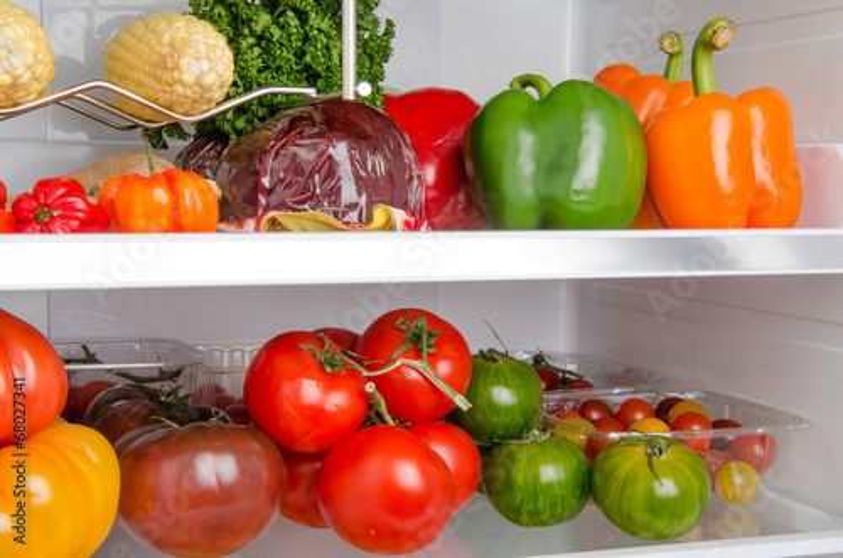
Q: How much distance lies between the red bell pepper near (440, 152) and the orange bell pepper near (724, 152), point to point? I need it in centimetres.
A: 17.2 cm
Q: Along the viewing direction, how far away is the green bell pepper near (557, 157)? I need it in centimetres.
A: 75.7 cm
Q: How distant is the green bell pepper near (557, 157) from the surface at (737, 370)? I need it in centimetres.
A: 20.8 cm
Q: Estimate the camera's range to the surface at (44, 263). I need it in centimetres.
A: 58.2 cm
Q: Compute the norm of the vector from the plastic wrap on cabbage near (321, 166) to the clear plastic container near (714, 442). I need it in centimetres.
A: 26.7 cm
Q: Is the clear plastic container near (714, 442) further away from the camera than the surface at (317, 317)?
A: no
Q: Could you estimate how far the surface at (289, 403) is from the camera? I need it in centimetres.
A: 67.5 cm
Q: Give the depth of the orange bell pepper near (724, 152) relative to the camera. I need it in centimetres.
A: 76.0 cm
